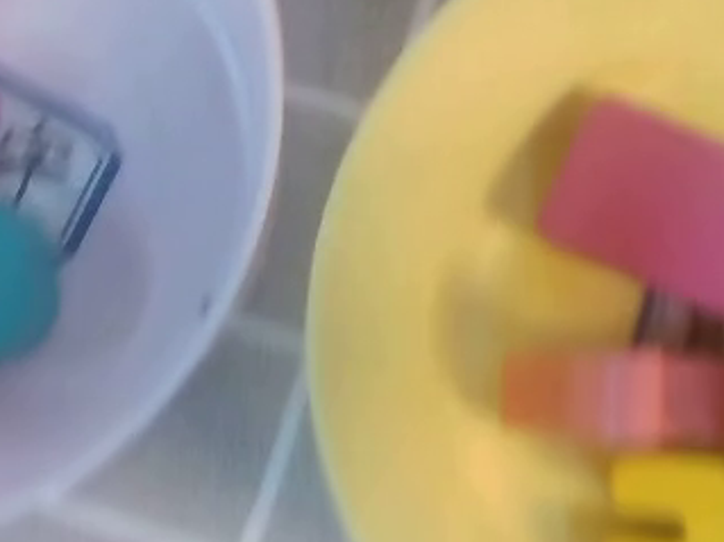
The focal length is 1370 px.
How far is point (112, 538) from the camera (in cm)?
22.8
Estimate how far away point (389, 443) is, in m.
0.19
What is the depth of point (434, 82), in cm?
17.7
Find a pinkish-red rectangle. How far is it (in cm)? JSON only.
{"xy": [670, 202], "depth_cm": 19.7}
